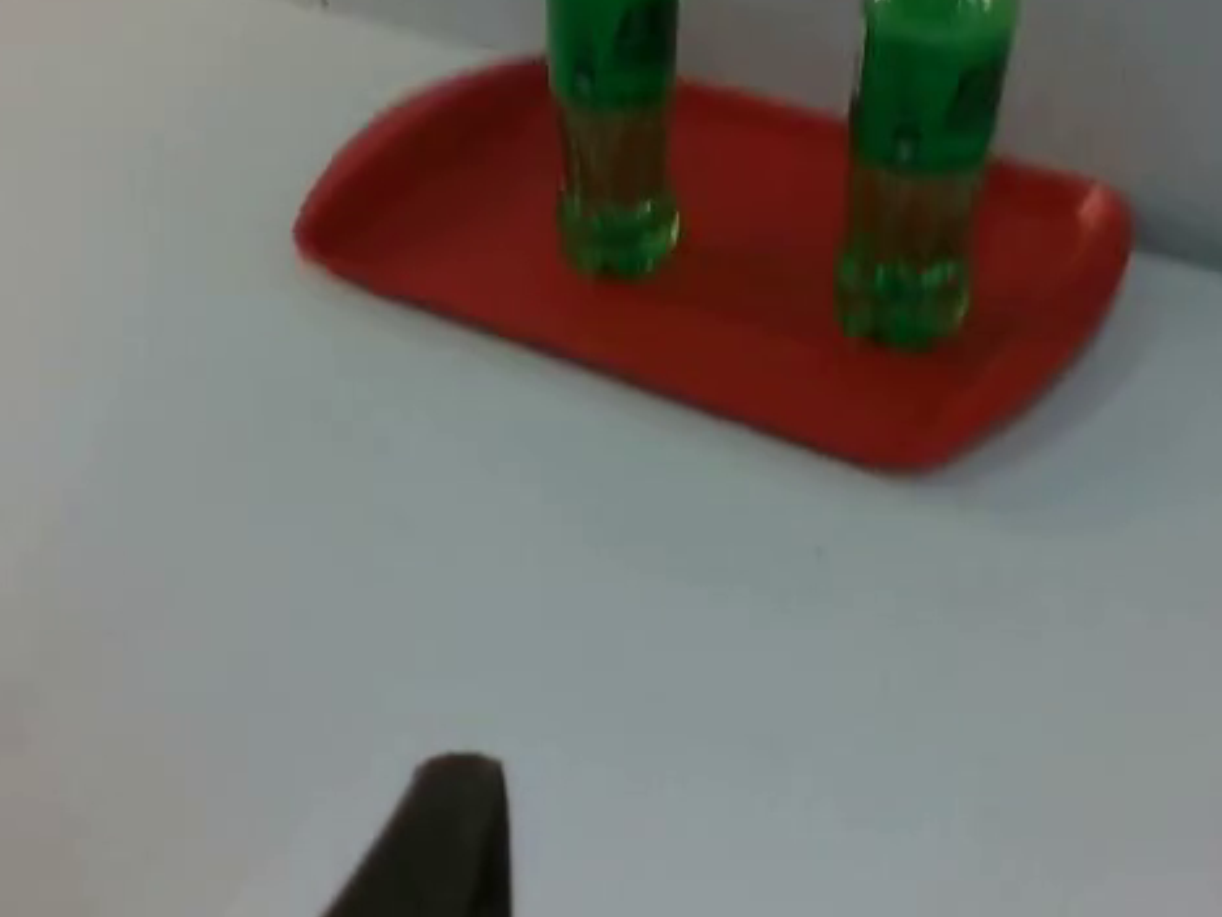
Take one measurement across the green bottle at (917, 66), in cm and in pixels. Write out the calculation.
Actual size ≈ 5.7 cm
Edge pixels: (862, 59), (1005, 77)
Size in the image = √((1005 − 862)² + (77 − 59)²) = 144 px
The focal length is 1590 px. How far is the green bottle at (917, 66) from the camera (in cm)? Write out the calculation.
Depth = focal length × actual size ÷ size in the image = 1590 × 5.7 ÷ 144 = 62.9 cm
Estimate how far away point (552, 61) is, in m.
0.721
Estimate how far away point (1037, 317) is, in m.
0.712
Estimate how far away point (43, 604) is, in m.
0.615
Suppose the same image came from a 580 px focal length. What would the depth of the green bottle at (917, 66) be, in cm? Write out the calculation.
Depth = focal length × actual size ÷ size in the image = 580 × 5.7 ÷ 144 = 23.0 cm
